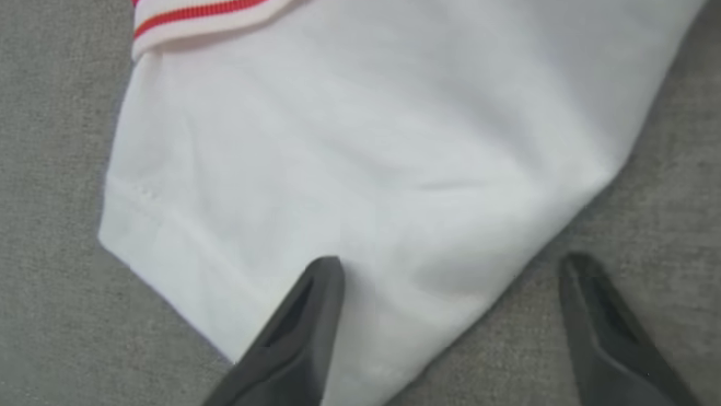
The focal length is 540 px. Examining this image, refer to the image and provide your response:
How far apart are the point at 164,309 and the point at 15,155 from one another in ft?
0.378

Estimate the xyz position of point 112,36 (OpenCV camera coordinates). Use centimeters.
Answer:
(-8.8, -5.9, 20.9)

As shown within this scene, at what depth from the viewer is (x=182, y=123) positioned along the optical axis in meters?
0.160

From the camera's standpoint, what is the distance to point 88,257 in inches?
7.14

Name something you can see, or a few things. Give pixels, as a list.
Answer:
- white sleeve (402,115)

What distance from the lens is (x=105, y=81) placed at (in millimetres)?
203

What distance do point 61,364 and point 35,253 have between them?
4.5 cm

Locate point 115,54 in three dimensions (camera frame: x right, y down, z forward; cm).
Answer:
(-8.5, -5.2, 20.5)

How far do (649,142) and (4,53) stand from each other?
268 mm

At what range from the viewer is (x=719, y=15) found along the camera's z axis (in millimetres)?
92

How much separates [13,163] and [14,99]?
31mm

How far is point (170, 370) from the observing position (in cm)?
14.8

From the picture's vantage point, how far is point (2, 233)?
0.216m

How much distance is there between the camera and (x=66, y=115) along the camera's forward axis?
212 mm

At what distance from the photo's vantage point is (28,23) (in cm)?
25.2
